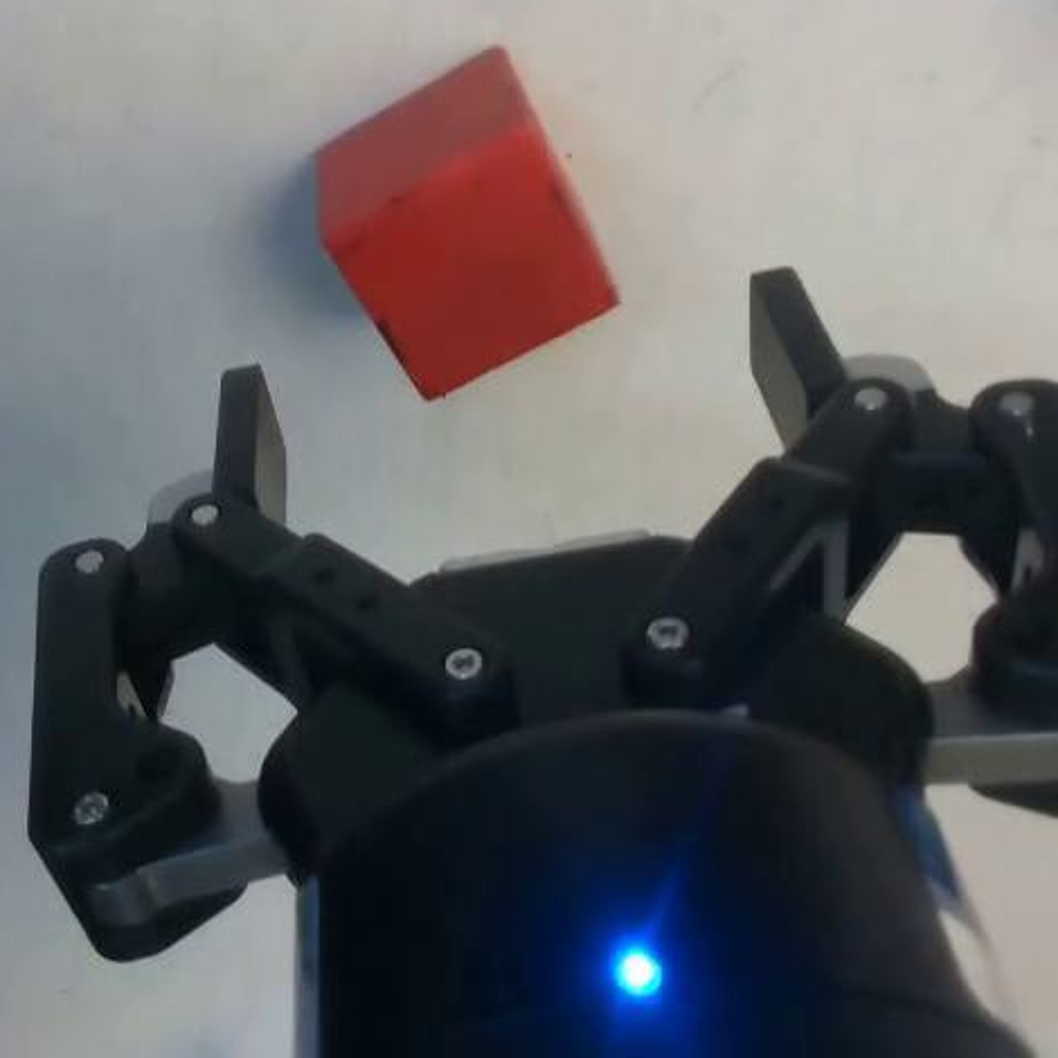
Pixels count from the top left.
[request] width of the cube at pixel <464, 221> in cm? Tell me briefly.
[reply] The cube at pixel <464, 221>: about 5.1 cm.
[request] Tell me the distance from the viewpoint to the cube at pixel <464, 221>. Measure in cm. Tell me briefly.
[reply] Close to 28.8 cm.
